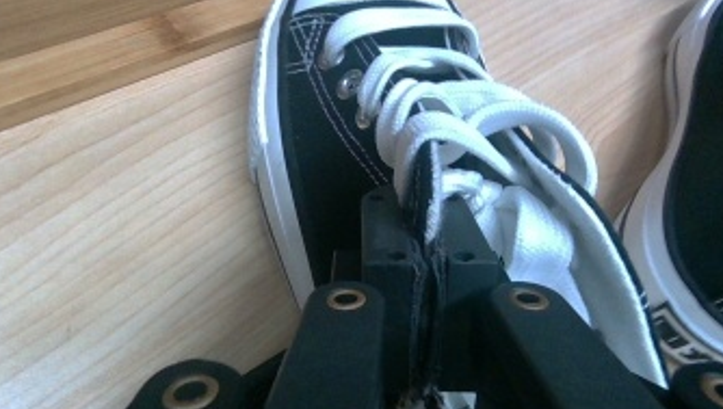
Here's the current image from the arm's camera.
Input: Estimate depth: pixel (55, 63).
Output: 170 millimetres
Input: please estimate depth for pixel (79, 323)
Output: 135 millimetres
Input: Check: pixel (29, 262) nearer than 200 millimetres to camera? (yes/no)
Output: Yes
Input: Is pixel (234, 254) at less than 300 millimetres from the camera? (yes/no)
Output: Yes
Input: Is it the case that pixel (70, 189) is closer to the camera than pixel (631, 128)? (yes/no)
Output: Yes
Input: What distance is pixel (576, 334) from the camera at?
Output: 65 millimetres
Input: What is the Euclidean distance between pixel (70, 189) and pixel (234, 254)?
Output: 59 millimetres
